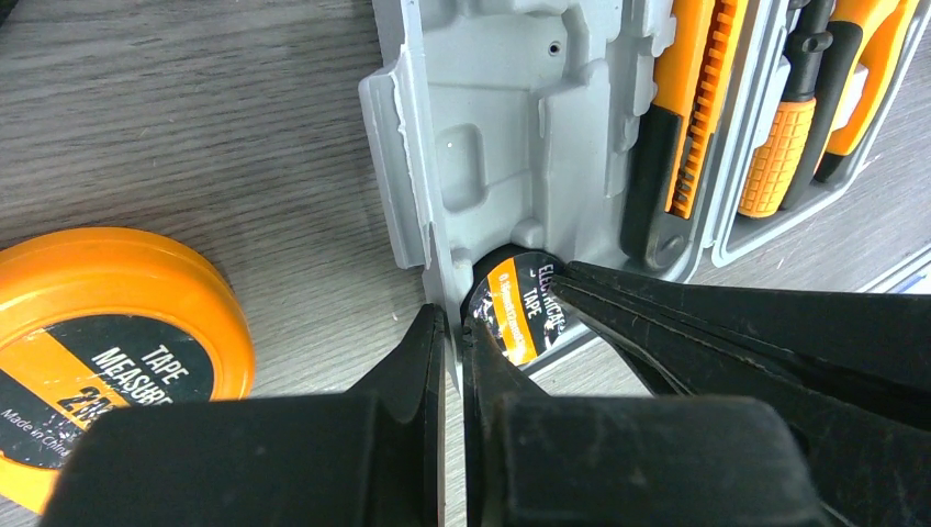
Query: Shifting the gripper to the camera's left: is that moving closer to the orange tape measure at (105, 329)?
Result: yes
Query: Suppose you skip the orange tape measure at (105, 329) except when it is nearer the camera than the tape roll at (514, 311). Do you skip the orange tape measure at (105, 329)?
Result: no
Query: After applying np.flipud to the image, which would appear higher, the screwdriver at (782, 148) or the orange tape measure at (105, 329)?
Result: the orange tape measure
Query: If the orange tape measure at (105, 329) and the screwdriver at (782, 148) swapped places, would the orange tape measure at (105, 329) look smaller to the camera afterward?
Result: yes
Query: Were the tape roll at (514, 311) swapped with the orange tape measure at (105, 329), would the tape roll at (514, 311) move toward the left side of the frame?
Result: yes
Query: After a quarter turn to the left, which edge would the screwdriver at (782, 148) be closer to, the top or bottom?
Result: top
